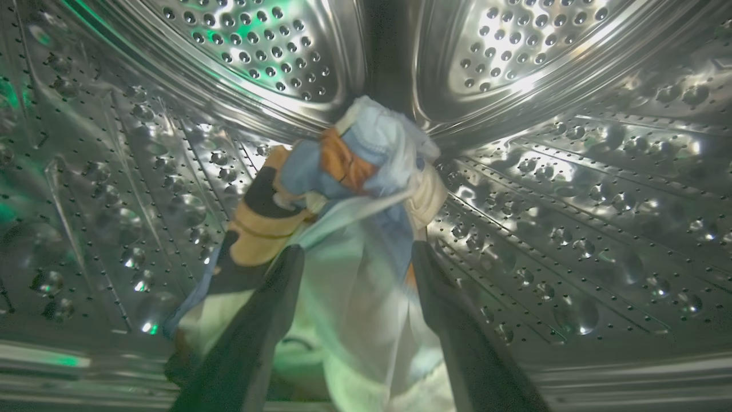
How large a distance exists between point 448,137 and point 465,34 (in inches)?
3.97

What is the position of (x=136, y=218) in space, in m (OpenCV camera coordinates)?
(-0.173, -0.001, 0.205)

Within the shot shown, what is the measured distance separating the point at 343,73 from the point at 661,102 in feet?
0.840

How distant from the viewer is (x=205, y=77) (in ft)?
0.837

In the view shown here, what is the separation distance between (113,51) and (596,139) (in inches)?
16.10

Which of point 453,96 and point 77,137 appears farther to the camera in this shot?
point 453,96

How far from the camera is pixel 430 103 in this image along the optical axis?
28.1cm

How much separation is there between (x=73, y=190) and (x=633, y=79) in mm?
430

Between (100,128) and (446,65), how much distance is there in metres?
0.289

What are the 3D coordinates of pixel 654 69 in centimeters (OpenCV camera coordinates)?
(22.6, -11.9, 20.5)

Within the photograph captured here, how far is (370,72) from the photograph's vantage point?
0.256 m

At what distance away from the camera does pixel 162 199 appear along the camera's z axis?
22.3 centimetres

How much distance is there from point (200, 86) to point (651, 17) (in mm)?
386

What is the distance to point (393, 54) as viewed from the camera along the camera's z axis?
237 mm

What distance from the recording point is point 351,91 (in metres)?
0.272

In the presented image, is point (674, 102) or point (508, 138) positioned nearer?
point (674, 102)

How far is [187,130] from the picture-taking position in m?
0.255

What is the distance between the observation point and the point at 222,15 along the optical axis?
0.217 m

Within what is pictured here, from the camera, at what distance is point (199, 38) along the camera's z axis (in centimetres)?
23.1

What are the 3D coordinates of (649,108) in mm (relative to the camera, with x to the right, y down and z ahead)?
(220, -87, 206)
